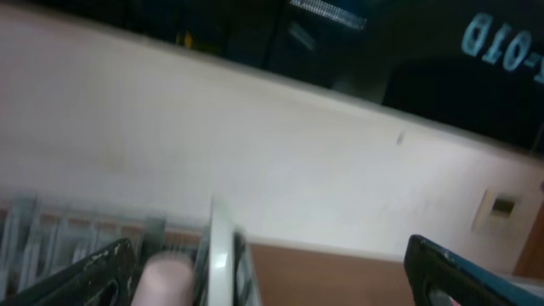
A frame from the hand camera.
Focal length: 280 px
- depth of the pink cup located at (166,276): 30.9 cm
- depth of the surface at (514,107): 82.5 cm
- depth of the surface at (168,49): 56.7 cm
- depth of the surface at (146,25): 58.4 cm
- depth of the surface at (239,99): 60.7 cm
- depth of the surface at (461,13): 72.7 cm
